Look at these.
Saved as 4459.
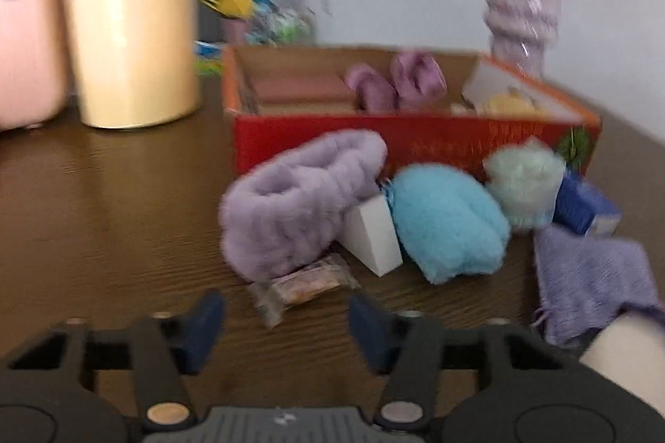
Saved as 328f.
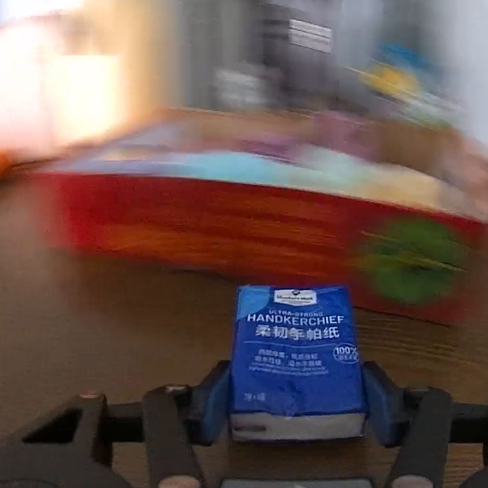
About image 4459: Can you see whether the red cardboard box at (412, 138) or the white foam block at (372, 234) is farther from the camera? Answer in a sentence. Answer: Comparing the red cardboard box at (412, 138) with the white foam block at (372, 234), the object at greater depth is the red cardboard box.
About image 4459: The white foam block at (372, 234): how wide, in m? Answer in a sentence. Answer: Measured across, the white foam block at (372, 234) comes to 0.033 meters.
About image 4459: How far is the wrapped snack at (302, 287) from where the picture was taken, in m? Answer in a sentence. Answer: The z-distance from the camera to the wrapped snack at (302, 287) is 0.202 meters.
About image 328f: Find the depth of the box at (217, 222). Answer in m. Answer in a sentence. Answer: The range from the camera to the box at (217, 222) is 0.228 meters.
